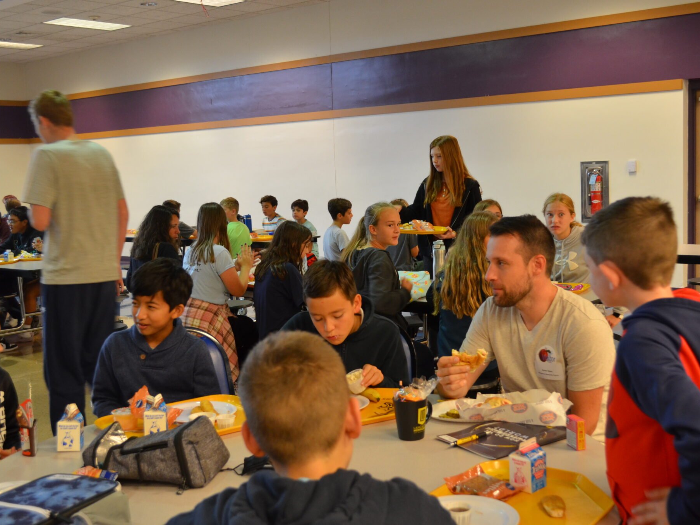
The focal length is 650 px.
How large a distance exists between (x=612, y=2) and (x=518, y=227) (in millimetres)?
6293

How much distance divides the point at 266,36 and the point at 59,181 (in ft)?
26.3

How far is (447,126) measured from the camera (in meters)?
9.05

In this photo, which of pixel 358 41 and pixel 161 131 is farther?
pixel 161 131

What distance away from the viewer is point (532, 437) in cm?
175

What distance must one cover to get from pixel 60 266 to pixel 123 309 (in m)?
5.50

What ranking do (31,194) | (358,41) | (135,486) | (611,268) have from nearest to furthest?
1. (611,268)
2. (135,486)
3. (31,194)
4. (358,41)

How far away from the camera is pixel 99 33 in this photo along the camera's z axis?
11.9 metres

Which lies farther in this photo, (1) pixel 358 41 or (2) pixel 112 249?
(1) pixel 358 41

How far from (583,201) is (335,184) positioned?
13.2 feet

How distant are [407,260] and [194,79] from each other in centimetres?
706

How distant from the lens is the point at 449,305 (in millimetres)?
3447

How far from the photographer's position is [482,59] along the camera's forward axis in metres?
8.54

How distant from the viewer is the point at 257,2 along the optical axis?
390 inches

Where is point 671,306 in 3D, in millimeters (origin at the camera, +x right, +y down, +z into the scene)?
(658, 90, 1322)

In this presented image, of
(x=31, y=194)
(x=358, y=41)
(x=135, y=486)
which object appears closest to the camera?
(x=135, y=486)

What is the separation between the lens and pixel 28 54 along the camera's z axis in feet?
45.8

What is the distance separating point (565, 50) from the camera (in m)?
7.85

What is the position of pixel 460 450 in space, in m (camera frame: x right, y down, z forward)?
(0.31, 0.53, 1.85)

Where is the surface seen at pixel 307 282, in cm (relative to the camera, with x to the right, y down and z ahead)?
(-17, 8, 264)

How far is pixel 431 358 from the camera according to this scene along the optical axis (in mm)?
3737

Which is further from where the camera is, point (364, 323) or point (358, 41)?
point (358, 41)

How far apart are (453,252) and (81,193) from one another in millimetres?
2035
